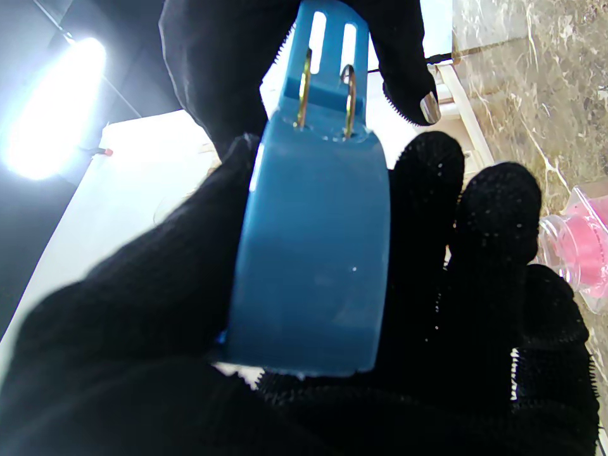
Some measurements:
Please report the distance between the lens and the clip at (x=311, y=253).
73 mm
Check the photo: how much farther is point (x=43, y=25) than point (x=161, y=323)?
2569 mm
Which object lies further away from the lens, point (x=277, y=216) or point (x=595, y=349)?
point (x=595, y=349)
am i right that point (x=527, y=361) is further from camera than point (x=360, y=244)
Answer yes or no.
yes
